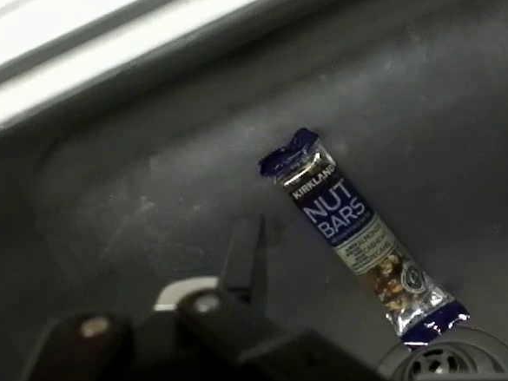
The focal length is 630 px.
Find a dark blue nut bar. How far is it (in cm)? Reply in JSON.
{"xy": [425, 312], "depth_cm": 40.9}
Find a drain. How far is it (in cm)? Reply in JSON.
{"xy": [467, 351], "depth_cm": 43.0}
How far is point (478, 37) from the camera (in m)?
0.387
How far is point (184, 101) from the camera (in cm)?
38.2
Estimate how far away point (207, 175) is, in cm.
39.8
